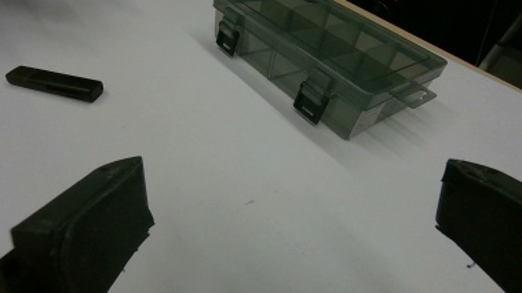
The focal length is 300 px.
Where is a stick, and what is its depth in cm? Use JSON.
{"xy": [53, 81], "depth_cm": 21.0}
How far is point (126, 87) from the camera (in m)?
0.23
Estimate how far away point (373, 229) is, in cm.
18.3
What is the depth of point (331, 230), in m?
0.18
